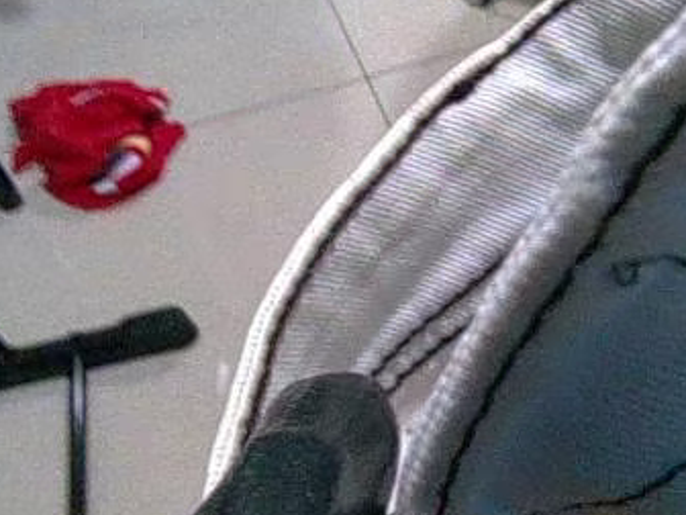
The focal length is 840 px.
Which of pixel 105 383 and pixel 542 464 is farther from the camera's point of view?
pixel 105 383

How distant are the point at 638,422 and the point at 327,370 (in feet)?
0.153

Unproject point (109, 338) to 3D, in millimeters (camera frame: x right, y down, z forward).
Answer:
(-246, 88, 911)

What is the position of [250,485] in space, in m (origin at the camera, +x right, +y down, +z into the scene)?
(-0.007, 0.019, 0.067)

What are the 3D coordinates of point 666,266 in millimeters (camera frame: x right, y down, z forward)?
(24, 1, 59)

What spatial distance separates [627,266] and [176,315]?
0.881 metres

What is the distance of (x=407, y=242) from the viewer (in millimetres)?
99

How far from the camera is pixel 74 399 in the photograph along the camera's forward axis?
885 millimetres

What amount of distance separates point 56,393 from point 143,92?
440 millimetres

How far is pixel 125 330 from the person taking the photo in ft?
2.991

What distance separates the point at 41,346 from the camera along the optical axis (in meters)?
0.911

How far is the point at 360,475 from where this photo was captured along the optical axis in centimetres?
6.8

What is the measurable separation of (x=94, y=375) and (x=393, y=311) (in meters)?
0.866

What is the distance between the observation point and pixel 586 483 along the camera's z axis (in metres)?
0.068

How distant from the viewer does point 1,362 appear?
89.5 centimetres

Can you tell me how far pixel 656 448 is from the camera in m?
0.064

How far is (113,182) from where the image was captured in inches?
41.76

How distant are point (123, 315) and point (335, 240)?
88.7 centimetres

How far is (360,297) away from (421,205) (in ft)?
0.061

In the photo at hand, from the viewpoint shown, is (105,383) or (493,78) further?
(105,383)
